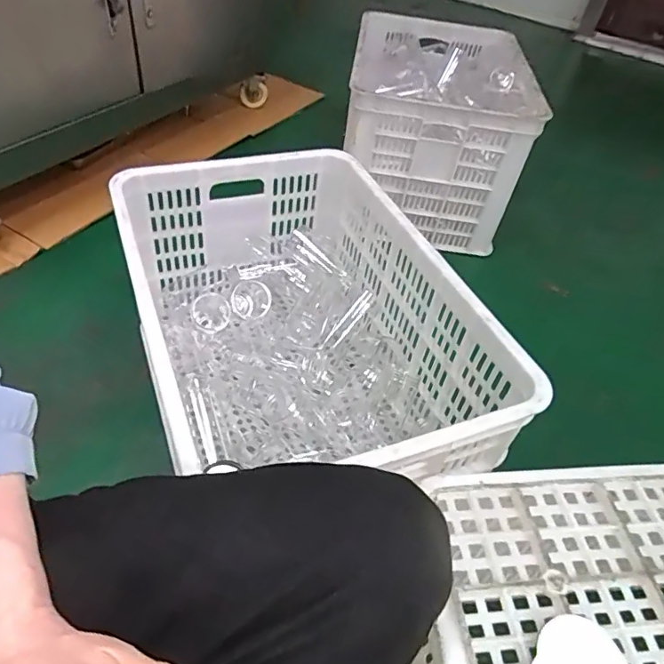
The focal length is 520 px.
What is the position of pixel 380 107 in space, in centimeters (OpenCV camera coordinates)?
(9.5, -44.1, 103.2)

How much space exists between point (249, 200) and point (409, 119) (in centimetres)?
38.8

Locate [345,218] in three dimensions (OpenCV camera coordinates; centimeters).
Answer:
(2.3, -20.6, 94.5)

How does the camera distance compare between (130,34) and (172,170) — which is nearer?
(172,170)

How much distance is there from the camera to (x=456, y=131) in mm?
1074

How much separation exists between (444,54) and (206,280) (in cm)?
84.7

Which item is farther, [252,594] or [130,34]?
[130,34]

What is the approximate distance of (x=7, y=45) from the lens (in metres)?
1.056

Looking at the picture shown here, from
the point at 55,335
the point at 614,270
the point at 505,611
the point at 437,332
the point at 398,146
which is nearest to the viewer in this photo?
the point at 505,611

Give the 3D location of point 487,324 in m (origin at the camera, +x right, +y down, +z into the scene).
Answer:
(0.196, -0.010, 0.667)

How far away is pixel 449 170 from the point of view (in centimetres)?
112.9

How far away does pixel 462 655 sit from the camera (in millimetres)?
371

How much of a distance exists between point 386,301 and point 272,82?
1.173 meters

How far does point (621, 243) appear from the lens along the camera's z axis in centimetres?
146.1

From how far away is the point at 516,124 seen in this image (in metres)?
1.028

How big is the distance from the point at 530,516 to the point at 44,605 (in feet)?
1.222

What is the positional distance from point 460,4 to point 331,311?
2.109 m

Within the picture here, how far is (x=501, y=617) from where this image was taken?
1.288 feet

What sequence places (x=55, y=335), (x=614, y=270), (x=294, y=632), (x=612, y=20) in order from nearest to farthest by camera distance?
(x=294, y=632), (x=55, y=335), (x=614, y=270), (x=612, y=20)

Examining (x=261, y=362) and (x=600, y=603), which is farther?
(x=261, y=362)

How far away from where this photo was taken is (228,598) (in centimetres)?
30.5

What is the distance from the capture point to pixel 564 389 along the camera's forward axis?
1.763 meters

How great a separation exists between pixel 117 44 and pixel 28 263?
50.2 cm
